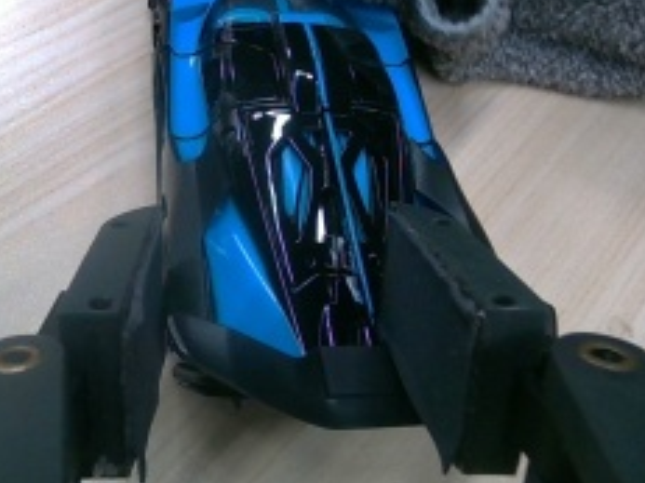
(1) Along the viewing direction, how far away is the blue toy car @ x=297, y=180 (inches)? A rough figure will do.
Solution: Its depth is about 4 in.
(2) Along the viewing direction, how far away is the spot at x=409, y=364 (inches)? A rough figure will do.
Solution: Its depth is about 4 in.
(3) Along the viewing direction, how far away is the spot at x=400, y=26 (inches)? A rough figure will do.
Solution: Its depth is about 7 in.
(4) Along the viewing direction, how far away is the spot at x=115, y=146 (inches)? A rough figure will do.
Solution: Its depth is about 6 in.
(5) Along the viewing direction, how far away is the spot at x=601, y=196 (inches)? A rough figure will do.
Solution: Its depth is about 7 in.
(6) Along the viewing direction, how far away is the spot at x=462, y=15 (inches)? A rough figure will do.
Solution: Its depth is about 7 in.
